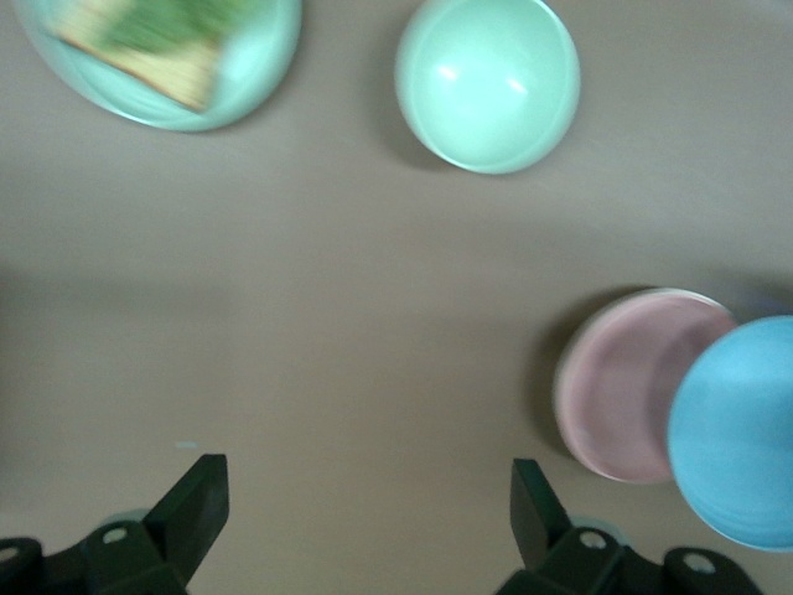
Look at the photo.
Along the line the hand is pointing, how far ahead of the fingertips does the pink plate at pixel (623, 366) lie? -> The pink plate at pixel (623, 366) is 304 mm ahead.
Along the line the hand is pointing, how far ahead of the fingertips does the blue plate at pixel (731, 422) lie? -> The blue plate at pixel (731, 422) is 266 mm ahead.
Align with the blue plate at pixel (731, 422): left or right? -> Right, as far as I can tell.
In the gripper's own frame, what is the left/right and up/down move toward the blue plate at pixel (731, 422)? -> To center the blue plate at pixel (731, 422) on the tool axis, the gripper moves 312 mm to the right and 70 mm down.
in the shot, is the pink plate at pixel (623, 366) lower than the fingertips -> No.
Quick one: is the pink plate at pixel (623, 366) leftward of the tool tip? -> no
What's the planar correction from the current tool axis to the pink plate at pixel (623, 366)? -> Aligning the claw with the pink plate at pixel (623, 366) in the end effector's frame takes 229 mm to the right and 27 mm down.
